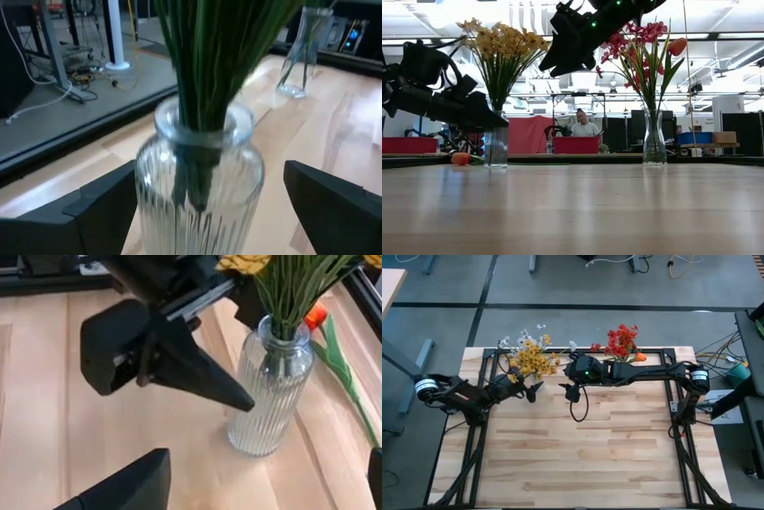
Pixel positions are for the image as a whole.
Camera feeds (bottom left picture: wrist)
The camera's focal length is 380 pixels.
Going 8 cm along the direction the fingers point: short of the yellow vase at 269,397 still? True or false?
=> True.
